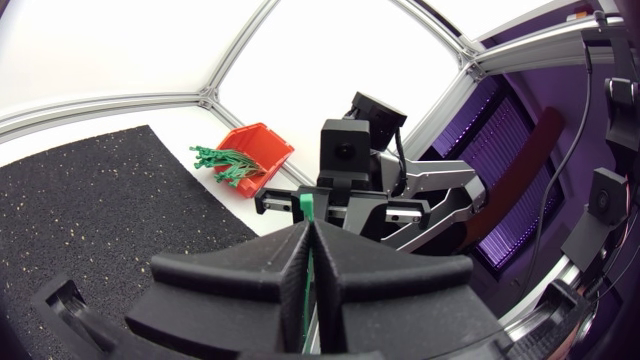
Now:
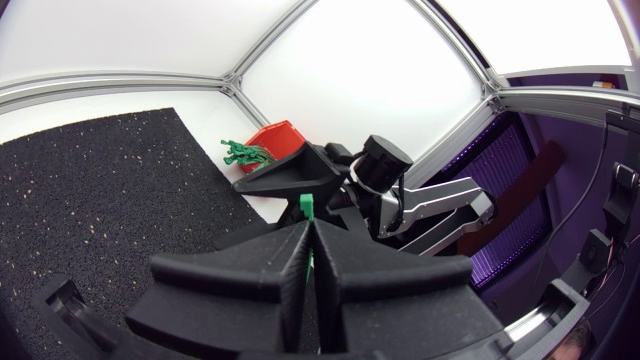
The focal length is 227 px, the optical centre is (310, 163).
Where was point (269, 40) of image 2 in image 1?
[237, 49]
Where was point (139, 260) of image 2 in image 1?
[111, 259]
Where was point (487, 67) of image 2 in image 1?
[459, 35]
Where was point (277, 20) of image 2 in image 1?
[242, 28]
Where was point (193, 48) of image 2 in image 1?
[163, 67]
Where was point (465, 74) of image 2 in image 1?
[440, 47]
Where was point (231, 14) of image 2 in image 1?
[193, 30]
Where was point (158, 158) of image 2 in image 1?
[133, 170]
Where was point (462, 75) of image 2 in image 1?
[435, 48]
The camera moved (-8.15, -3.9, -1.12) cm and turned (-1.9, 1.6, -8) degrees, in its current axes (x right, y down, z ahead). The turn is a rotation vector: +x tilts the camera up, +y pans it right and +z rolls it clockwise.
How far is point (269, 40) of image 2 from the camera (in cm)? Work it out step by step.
Same point in image 1: (237, 49)
Lens distortion: too large to triangulate
Estimated depth ≈ 73.4 cm
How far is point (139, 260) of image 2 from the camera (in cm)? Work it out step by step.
Same point in image 1: (111, 259)
Lens distortion: too large to triangulate
Estimated depth ≈ 21.6 cm
